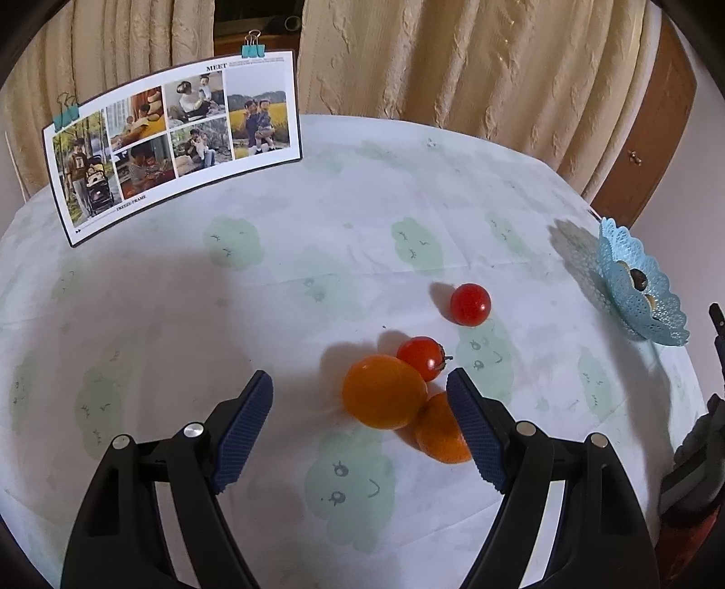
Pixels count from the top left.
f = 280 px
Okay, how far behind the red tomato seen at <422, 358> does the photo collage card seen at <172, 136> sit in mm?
Depth difference is 52 mm.

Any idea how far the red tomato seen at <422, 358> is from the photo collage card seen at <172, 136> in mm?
I'd say 299 mm.

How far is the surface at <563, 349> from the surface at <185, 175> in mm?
Close to 394 mm.

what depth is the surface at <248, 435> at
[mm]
Close to 84 mm.

